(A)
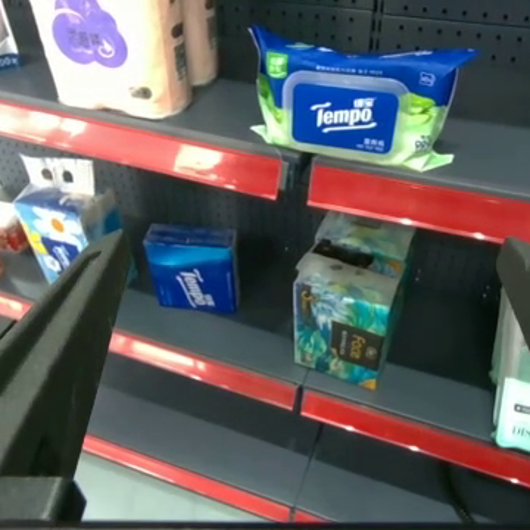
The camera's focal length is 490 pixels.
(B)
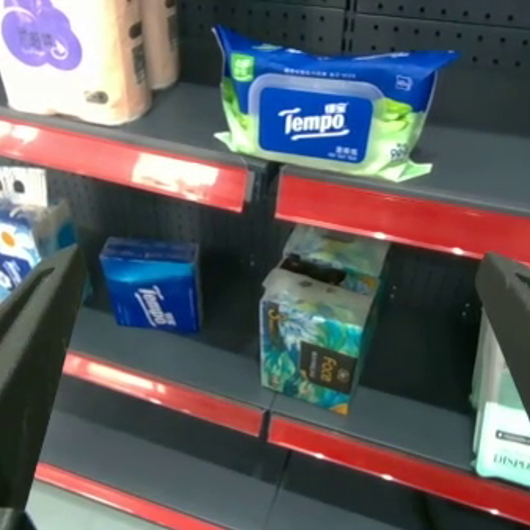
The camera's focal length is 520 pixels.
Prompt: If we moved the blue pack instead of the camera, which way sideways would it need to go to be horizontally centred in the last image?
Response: right

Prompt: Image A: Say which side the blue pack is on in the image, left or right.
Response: right

